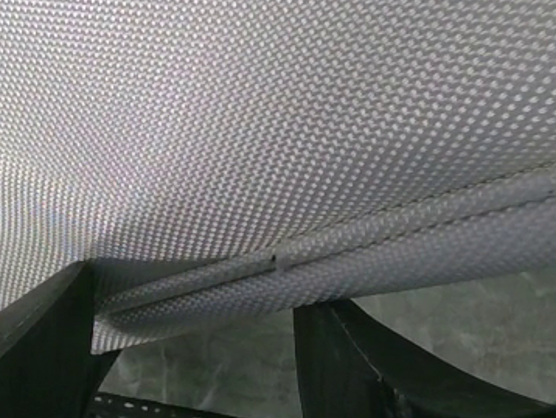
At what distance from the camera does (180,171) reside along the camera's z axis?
0.115 m

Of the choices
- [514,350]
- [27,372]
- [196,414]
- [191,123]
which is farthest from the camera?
[196,414]

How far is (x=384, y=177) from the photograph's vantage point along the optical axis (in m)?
0.102

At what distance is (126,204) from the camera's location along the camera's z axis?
0.402 ft

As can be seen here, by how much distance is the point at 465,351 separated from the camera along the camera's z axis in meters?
0.204

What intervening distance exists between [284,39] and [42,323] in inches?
2.44

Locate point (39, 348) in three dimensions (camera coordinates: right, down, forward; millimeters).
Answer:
(-39, 23, 96)

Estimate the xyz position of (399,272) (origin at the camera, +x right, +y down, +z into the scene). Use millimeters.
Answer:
(20, 11, 106)

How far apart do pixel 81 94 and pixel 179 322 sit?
0.052 meters

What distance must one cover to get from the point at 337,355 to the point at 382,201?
0.027 metres

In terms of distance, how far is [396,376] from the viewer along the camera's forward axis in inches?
3.15

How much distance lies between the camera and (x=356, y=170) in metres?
0.103

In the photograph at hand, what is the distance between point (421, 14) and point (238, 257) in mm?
55

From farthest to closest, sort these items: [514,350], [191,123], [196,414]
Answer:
[196,414] → [514,350] → [191,123]

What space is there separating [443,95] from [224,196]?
43 mm

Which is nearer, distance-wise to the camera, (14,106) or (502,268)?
(502,268)

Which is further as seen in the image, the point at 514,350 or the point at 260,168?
the point at 514,350

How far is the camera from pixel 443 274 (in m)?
0.105

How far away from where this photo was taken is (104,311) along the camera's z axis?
0.139m

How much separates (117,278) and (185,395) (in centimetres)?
15.7

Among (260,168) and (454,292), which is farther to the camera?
(454,292)

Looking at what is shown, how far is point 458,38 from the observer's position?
0.091 metres

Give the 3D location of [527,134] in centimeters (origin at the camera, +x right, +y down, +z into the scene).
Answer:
(3.6, -1.1, 9.2)
